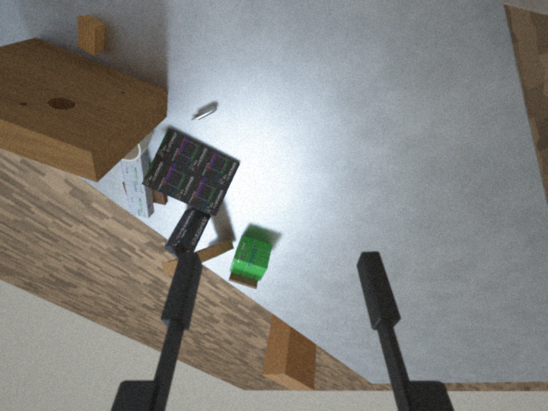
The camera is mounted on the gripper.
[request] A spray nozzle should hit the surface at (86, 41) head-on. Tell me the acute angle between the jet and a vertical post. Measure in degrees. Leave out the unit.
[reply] 0
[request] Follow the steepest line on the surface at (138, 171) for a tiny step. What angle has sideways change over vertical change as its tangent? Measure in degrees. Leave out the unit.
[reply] 81
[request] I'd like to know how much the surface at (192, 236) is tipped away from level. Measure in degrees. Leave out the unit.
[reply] 90
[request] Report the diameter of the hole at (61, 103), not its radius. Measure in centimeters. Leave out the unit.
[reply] 2.6
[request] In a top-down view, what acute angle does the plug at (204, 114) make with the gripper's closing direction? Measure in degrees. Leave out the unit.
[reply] 27
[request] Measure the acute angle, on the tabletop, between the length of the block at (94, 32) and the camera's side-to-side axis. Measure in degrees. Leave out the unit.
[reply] 61
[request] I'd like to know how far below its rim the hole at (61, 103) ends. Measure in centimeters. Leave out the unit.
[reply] 1.4
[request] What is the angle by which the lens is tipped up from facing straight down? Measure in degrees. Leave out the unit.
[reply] 44
